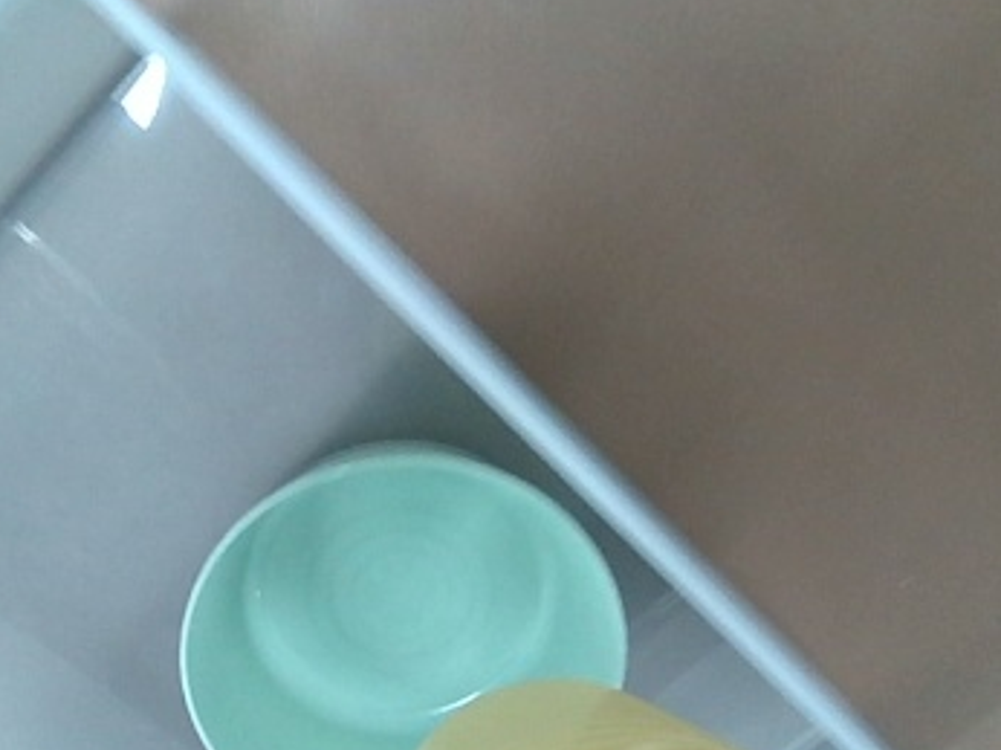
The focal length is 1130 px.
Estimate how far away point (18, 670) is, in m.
0.353
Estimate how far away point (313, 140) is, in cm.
29.5
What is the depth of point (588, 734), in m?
0.174
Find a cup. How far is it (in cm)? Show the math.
Pixel: (397, 583)
Endpoints: (210, 746), (560, 510)
Apparent size = sqrt((560 - 210)^2 + (746 - 510)^2) = 422 px
Actual size ≈ 12.0 cm
Distance from the camera = focal length * actual size / apparent size = 1130 * 12.0 / 422 = 32.1 cm
